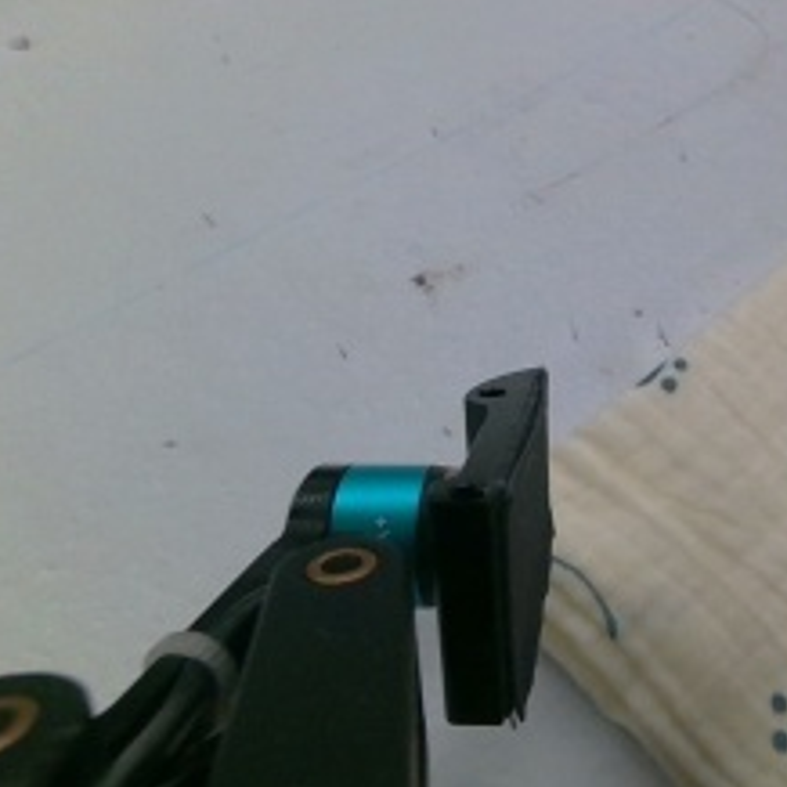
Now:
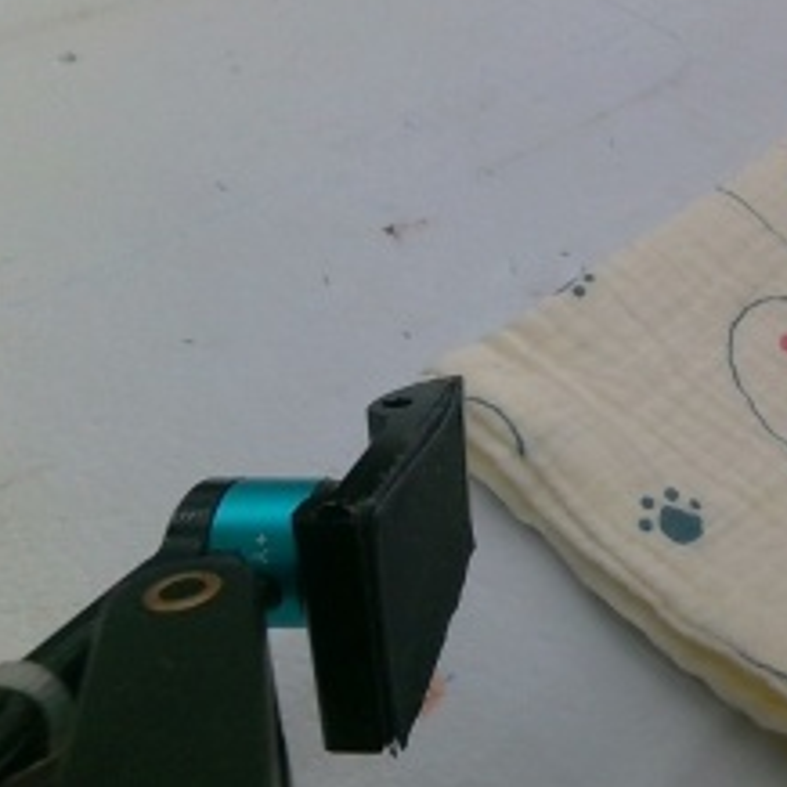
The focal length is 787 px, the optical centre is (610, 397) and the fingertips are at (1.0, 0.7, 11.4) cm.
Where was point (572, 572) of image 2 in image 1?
out of view
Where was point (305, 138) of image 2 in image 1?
[310, 152]
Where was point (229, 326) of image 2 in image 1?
[221, 421]
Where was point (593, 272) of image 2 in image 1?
[685, 355]
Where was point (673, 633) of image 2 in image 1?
out of view
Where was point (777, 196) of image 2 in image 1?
out of view
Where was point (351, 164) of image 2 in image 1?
[369, 186]
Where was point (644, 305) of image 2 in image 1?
[751, 401]
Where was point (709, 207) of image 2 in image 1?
out of view
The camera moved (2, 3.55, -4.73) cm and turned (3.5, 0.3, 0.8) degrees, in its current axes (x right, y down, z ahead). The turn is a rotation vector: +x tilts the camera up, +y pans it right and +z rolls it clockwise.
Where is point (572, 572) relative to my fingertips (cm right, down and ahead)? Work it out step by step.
Match in image 1: out of view, so can't triangulate
Depth by eye: about 17.0 cm
Right of the camera = (x - centre x) * depth / focal length = (572 - 610) * 17.0 / 787 = -0.8 cm
Down from the camera = (y - centre y) * depth / focal length = (572 - 397) * 17.0 / 787 = 3.8 cm
Offset = (right, down, depth) - fingertips = (-0.8, 3.8, 17.0) - (1.0, 0.7, 11.4) = (-1.8, 3.1, 5.6) cm
Between the fingers? no
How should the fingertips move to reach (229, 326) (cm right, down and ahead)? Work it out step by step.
Match in image 1: (221, 421)
Lens distortion: small
With the camera's turn undone = (221, 421) rotated by (-3.5, -0.3, -0.8) degrees = (215, 475)
Parallax in y = 475 - 326 = 149 px
Pixels from centre = 475 - 397 = 78 px
Depth = (focal length * move down - pixels from centre * move ahead) / parallax = (787 * 3.55 - 78 * (-4.73)) / 149 = (2793.85 - (-368.94)) / 149 = 3162.79 / 149 = 21.2 cm
Right of the camera = (x - centre x) * depth / focal length = (229 - 610) * 21.2 / 787 = -10.3 cm
Down from the camera = (y - centre y) * depth / focal length = (326 - 397) * 21.2 / 787 = -1.9 cm
Offset = (right, down, depth) - fingertips = (-10.3, -1.9, 21.2) - (1.0, 0.7, 11.4) = (-11.3, -2.6, 9.8) cm
Between the fingers? no
